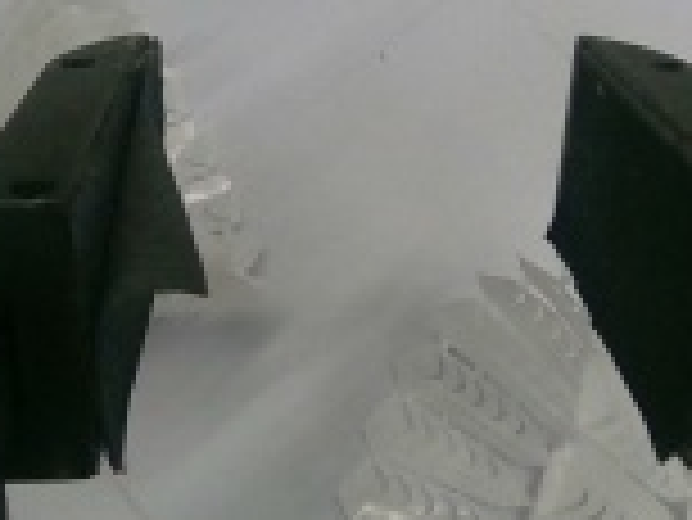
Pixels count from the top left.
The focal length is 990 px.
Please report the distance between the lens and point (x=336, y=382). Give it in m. 0.181 m.
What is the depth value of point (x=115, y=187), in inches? 3.7 in.
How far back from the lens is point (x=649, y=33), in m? 0.204 m.
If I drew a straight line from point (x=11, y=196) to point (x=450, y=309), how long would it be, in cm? 11.2 cm.
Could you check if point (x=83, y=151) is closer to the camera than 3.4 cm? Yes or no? No.
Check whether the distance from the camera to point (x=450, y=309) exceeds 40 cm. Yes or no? No.
